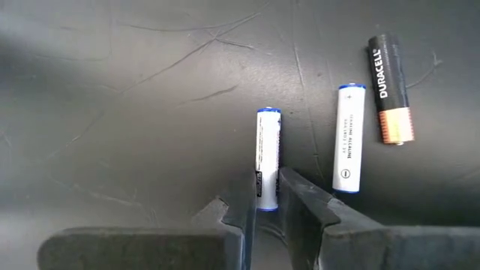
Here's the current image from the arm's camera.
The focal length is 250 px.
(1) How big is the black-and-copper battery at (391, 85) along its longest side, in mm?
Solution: 45 millimetres
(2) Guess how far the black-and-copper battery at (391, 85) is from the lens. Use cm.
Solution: 10 centimetres
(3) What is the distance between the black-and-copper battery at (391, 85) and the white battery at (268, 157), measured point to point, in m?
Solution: 0.06 metres
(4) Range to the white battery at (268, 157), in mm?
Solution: 106 millimetres
